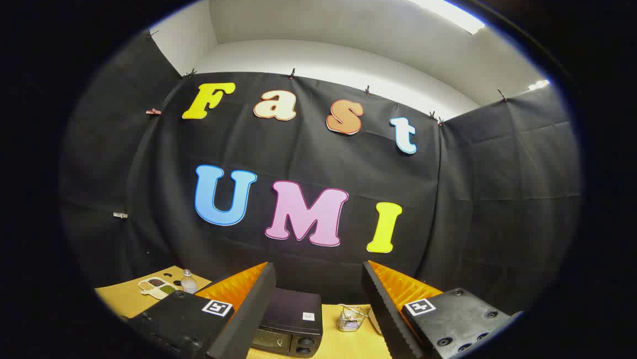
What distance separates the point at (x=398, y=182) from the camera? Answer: 90.4cm.
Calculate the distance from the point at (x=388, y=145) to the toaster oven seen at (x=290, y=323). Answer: 101.1cm.
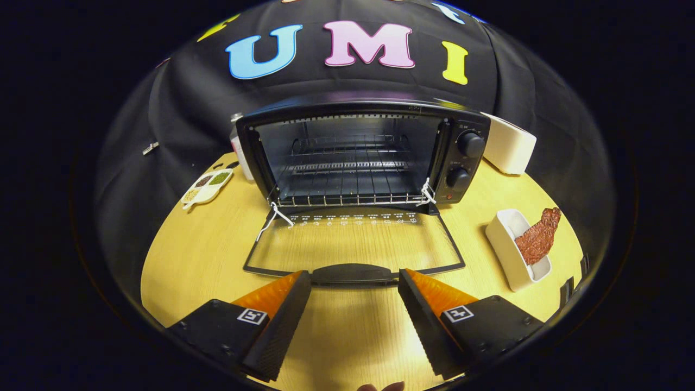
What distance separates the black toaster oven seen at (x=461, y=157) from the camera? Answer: 20.4cm.
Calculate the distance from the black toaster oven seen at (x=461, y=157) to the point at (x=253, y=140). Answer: 28.0cm.
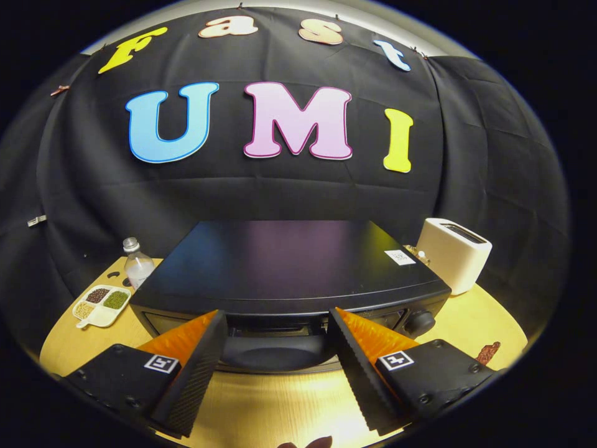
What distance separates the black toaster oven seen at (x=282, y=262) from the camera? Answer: 21.2cm.
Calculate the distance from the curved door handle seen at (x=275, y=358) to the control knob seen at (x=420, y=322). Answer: 15.5cm.
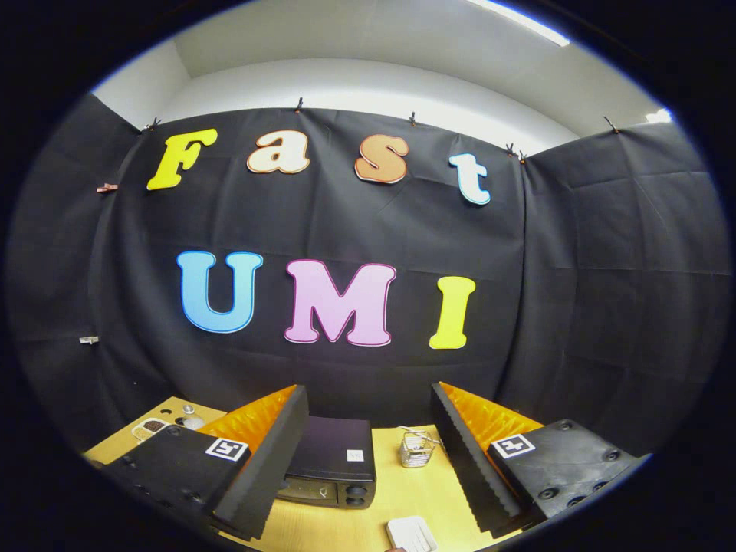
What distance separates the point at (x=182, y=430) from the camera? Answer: 5.9cm.
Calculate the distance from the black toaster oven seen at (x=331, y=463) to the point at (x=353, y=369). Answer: 51.0cm.
